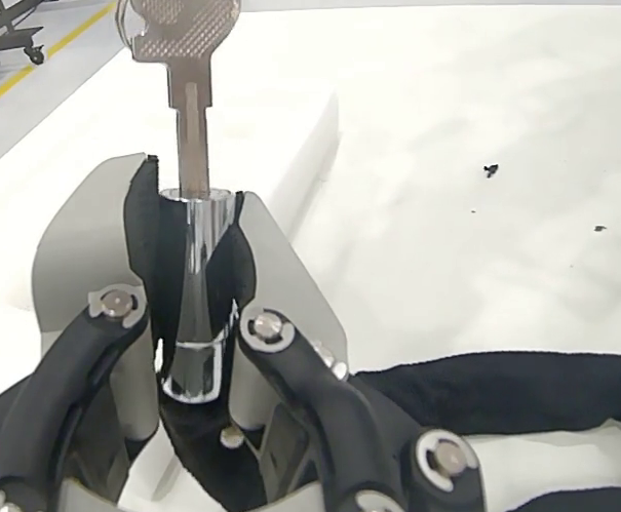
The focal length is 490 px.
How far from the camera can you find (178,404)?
11.6 centimetres

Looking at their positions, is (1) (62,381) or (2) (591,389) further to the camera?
(2) (591,389)

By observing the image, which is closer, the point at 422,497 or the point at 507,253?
the point at 422,497

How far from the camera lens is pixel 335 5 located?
2290 millimetres

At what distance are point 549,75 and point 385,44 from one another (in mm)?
159

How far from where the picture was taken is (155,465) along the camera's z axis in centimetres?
20.7

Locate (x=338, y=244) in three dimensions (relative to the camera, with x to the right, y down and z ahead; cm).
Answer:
(1.7, -0.7, 32.0)

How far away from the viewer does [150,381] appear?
0.09 meters

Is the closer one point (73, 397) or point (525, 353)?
point (73, 397)

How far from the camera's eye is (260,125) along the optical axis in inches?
14.28

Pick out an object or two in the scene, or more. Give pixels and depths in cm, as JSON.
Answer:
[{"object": "keyhole", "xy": [194, 194], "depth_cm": 10.6}]

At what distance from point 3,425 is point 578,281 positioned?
0.29 meters

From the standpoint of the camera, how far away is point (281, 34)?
57.0 cm

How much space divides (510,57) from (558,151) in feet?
0.49

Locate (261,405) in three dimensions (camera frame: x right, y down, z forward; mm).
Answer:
(-8, 25, 86)

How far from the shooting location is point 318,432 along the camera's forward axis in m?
0.08

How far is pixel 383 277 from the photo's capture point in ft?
0.99
